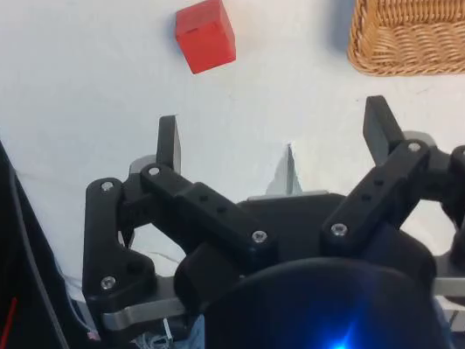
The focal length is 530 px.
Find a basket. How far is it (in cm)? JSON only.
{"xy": [414, 33], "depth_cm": 55.4}
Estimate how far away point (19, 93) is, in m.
0.643
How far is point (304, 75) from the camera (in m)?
0.619
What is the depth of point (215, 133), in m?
0.683
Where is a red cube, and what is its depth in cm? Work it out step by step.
Position in the image: (204, 35)
Endpoints: (193, 5), (216, 67)
Apparent size = sqrt((216 - 193)^2 + (67 - 5)^2) = 66 px
True size: about 6.7 cm
Distance = focal length * true size / apparent size = 530 * 6.7 / 66 = 53.8 cm
